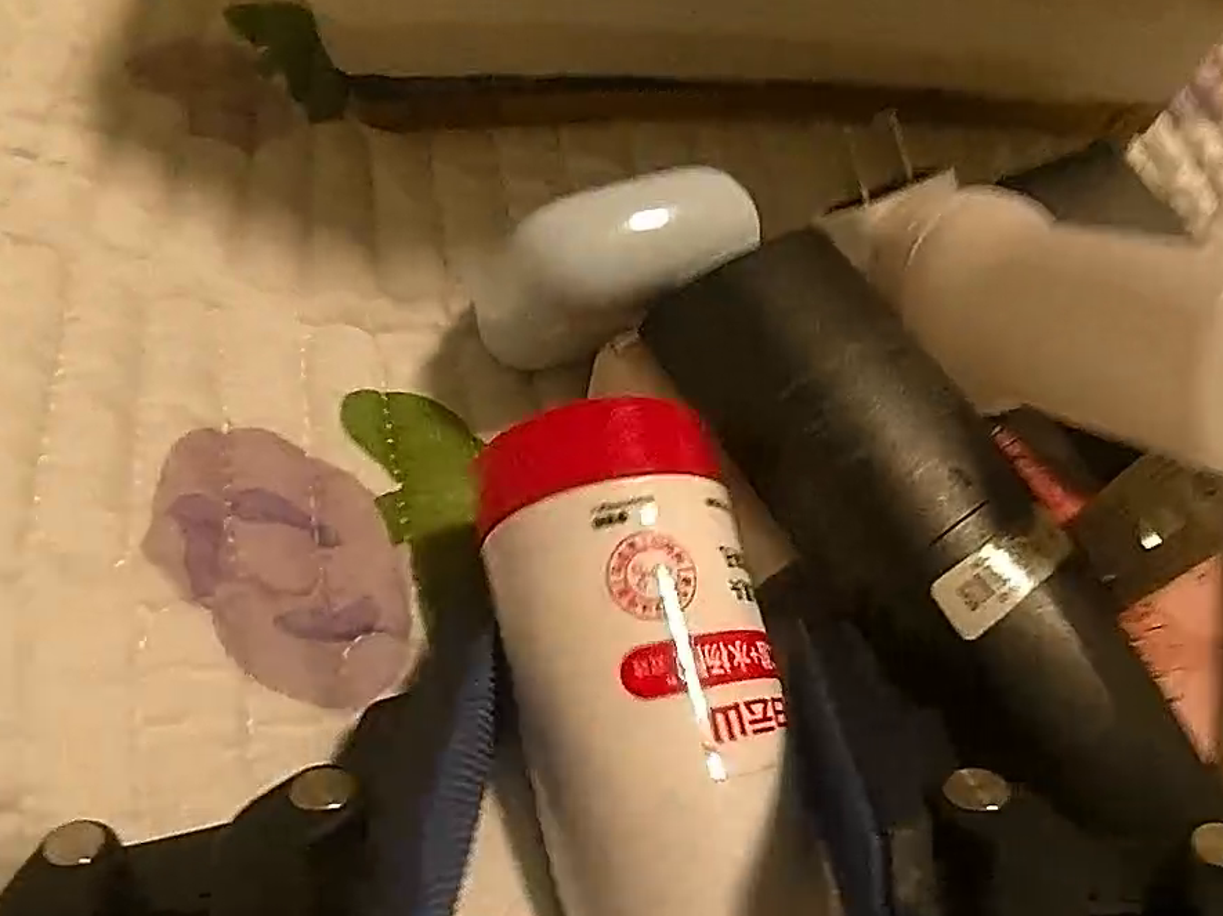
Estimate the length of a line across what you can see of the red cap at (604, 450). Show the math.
Actual size ≈ 3.1 cm
Edges: (477, 481), (704, 426)
Size in the image = √((704 - 477)² + (481 - 426)²) = 234 px
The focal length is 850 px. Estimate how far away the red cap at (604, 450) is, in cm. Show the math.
Depth = focal length · actual size / size in the image = 850 · 3.1 / 234 = 11.3 cm
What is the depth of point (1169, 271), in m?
0.100
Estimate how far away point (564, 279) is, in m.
0.133
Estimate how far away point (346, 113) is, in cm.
17.7
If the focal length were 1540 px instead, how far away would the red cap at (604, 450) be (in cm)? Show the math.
Depth = focal length · actual size / size in the image = 1540 · 3.1 / 234 = 20.4 cm
